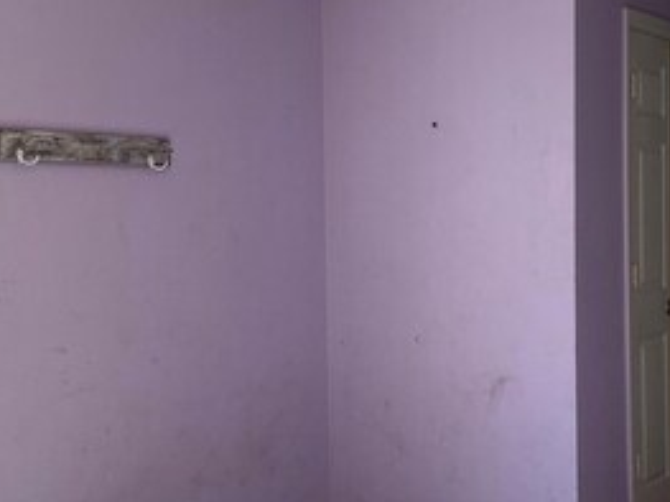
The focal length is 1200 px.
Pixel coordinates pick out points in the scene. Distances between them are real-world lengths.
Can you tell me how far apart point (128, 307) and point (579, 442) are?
1717 mm

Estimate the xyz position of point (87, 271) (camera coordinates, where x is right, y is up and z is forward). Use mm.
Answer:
(-800, -67, 3940)

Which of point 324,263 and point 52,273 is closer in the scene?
point 52,273

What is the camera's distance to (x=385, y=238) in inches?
191

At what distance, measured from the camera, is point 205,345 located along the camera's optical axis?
14.4 feet

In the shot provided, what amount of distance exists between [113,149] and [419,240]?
135cm

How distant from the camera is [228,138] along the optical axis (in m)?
4.50

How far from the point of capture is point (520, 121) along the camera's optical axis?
447cm

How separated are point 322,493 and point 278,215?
46.6 inches

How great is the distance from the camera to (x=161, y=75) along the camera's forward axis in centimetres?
420

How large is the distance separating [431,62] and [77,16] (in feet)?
4.74

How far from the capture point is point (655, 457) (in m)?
5.06

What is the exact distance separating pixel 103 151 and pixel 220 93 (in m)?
0.67

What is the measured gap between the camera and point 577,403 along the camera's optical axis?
439 cm

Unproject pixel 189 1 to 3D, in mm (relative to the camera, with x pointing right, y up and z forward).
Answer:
(-515, 890, 4312)

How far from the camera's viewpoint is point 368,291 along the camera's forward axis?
193 inches

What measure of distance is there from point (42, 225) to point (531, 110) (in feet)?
5.98

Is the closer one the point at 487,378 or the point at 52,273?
the point at 52,273

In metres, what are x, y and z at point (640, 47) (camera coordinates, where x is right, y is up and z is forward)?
(1.27, 0.84, 4.90)

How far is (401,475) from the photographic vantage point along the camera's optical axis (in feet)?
15.9
